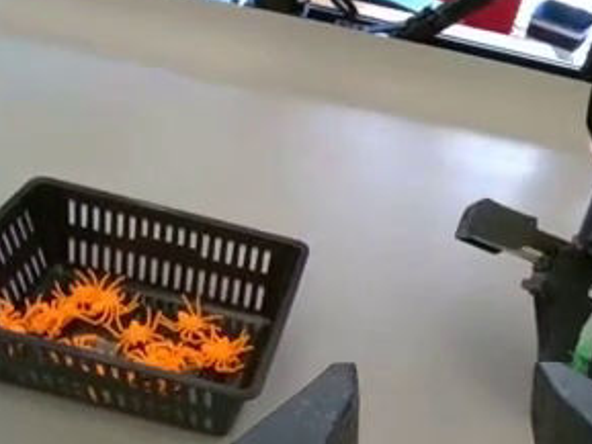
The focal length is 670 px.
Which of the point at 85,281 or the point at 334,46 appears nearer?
the point at 85,281

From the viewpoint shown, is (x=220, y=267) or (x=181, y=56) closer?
(x=220, y=267)

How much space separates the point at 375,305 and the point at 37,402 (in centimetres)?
19.5

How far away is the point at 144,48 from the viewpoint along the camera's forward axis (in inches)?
25.38

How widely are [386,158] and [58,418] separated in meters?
0.339

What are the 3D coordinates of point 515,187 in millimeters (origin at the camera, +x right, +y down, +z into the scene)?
(187, -30, 554)

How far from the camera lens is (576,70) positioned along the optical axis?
71.0 cm

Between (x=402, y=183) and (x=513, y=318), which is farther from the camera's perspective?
(x=402, y=183)

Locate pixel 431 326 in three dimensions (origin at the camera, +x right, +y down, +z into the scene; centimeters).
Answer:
(8.3, 6.4, 39.8)

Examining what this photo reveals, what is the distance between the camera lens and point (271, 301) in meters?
0.370

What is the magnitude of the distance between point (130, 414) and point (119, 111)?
296mm

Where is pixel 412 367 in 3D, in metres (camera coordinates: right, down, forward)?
(0.067, 0.083, 0.369)

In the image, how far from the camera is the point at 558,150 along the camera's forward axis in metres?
0.622

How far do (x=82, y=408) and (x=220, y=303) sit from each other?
93mm

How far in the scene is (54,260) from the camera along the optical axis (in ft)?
1.255

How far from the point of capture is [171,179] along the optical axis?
0.482 metres

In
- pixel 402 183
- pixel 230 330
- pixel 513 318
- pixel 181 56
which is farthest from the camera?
pixel 181 56

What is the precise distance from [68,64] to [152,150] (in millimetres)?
147

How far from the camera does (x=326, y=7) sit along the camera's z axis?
29.49 inches

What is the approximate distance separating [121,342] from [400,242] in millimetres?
207

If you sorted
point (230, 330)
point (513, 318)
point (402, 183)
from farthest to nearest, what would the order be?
point (402, 183) > point (513, 318) > point (230, 330)

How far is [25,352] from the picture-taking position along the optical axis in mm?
298

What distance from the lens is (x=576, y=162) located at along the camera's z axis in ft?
1.999
